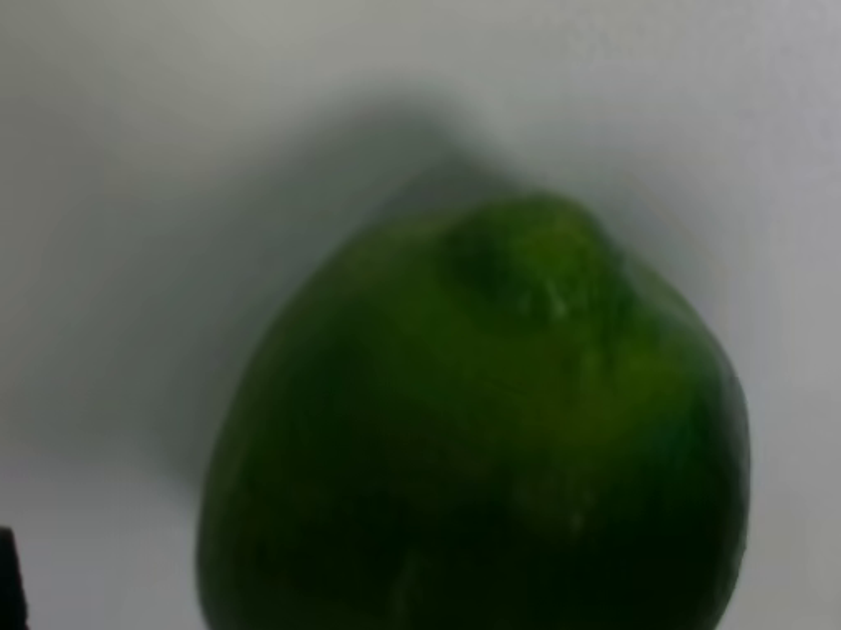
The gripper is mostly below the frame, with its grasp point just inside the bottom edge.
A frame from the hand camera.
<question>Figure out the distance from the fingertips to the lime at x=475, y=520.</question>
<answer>approx 26 mm</answer>
